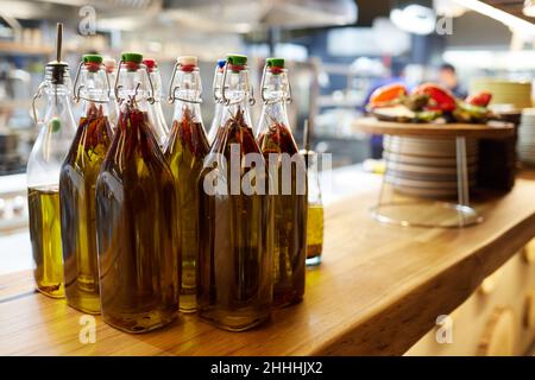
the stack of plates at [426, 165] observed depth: 74 inches
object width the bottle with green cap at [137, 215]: 4 inches
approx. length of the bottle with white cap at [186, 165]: 13 inches
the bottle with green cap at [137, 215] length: 13 inches
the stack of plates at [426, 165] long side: 8 inches
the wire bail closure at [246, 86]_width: 2 inches
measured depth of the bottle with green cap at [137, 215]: 39 inches
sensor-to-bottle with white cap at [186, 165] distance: 42 inches
